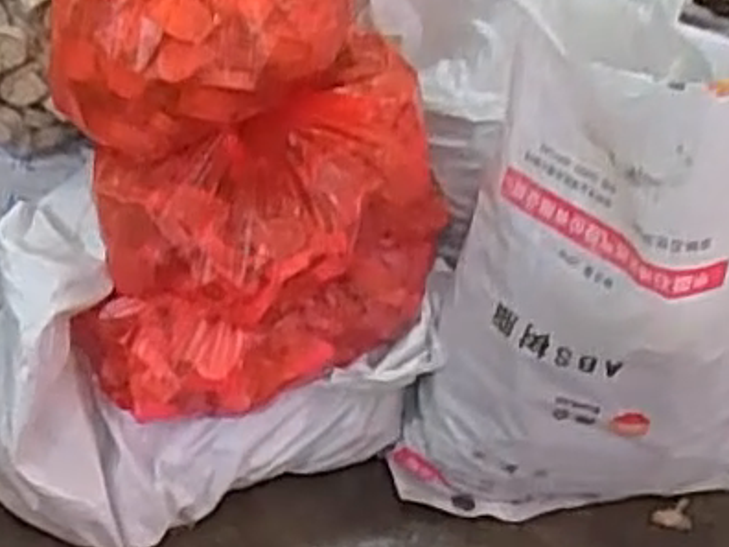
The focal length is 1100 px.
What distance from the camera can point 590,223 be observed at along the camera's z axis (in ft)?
3.556

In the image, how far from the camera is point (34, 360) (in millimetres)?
1102

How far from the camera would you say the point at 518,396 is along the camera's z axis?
3.845ft

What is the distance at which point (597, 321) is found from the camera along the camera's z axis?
1089 millimetres

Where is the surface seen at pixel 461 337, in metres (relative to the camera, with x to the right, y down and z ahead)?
(0.101, 0.072, 1.233)

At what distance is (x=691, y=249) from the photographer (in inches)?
39.95

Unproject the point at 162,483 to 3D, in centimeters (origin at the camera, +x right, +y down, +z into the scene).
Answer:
(-22.4, 23.3, 118.9)

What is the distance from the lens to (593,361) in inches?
43.60

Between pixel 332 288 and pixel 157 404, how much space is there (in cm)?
22.8

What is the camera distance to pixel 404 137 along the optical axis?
1192 mm

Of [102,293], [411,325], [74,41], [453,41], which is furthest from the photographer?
[453,41]

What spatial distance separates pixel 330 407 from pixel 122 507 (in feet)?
0.838

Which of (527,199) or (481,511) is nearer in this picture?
(527,199)

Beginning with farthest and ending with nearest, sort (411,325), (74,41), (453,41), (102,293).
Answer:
(453,41) > (411,325) > (102,293) > (74,41)

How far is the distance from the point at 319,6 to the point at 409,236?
0.303m

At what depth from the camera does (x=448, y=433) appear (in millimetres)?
1256

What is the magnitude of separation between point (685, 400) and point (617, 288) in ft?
0.485

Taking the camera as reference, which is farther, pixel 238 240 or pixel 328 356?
pixel 328 356

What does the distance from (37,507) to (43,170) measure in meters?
0.391

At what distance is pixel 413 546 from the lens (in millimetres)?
1255

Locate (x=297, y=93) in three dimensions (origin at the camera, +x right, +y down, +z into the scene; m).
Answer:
(-0.071, -0.182, 1.125)

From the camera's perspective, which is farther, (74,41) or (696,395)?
(696,395)

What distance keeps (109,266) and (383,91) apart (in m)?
0.347
